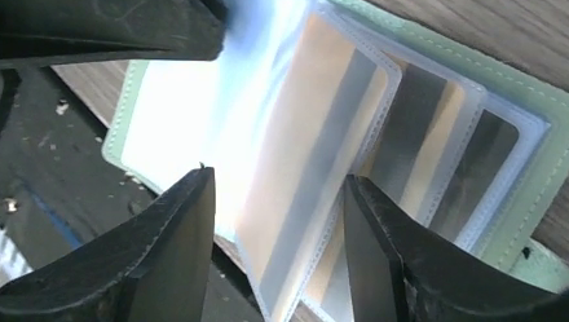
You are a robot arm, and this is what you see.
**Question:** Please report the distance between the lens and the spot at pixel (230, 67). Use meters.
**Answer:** About 0.199 m

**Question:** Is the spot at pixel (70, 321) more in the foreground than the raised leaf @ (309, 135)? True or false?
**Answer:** True

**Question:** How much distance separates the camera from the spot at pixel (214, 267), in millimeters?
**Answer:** About 235 mm

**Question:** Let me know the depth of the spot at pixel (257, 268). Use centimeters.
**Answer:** About 17.8 cm

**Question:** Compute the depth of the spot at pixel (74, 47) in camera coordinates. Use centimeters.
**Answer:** About 17.2 cm

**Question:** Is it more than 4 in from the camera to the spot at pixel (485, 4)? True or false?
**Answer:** True

